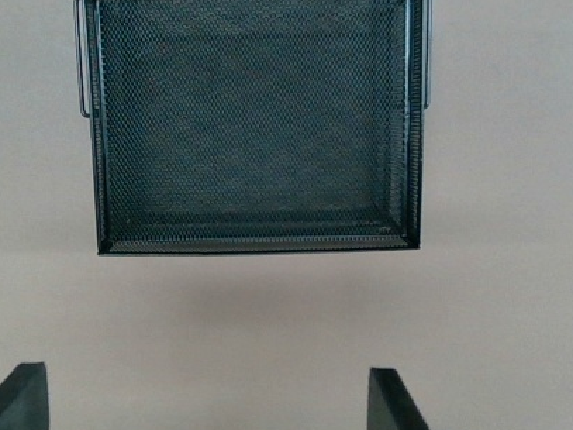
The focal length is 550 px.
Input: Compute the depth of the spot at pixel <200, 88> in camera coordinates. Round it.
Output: That's 51 cm.
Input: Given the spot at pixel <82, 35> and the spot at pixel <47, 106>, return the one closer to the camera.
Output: The spot at pixel <82, 35>, by the look of it.
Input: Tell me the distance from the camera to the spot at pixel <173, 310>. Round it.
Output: Around 58 cm.
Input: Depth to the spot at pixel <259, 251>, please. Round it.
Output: It's 42 cm away.
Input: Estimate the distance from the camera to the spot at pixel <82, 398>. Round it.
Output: Somewhere near 59 cm.
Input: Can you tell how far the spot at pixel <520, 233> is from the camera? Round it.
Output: The depth is 59 cm.
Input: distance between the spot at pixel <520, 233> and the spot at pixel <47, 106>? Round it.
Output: 51 cm or so.
